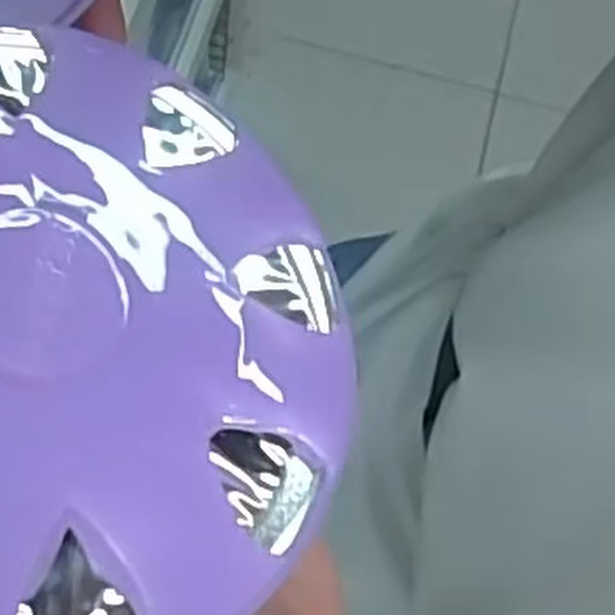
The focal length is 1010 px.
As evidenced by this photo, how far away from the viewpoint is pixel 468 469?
351 millimetres

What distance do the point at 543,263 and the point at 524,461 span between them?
0.06 m

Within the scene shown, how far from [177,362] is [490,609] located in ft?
0.78

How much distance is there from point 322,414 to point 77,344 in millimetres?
28

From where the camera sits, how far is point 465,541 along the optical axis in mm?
343

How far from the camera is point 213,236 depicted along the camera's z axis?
0.11 metres

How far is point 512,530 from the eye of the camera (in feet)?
1.04

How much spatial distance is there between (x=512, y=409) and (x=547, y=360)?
22 millimetres

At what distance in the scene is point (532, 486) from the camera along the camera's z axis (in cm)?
31.4

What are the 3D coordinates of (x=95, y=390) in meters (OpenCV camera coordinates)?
(-0.021, 0.008, 0.101)

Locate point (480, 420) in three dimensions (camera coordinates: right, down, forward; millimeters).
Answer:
(54, 35, 347)

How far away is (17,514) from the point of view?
95mm

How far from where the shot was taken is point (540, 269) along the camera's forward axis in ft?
1.07

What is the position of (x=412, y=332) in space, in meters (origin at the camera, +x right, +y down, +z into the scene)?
(0.044, 0.010, 0.457)

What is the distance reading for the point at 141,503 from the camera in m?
0.10

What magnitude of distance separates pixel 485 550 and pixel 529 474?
0.03 meters

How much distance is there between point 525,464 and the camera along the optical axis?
320 mm
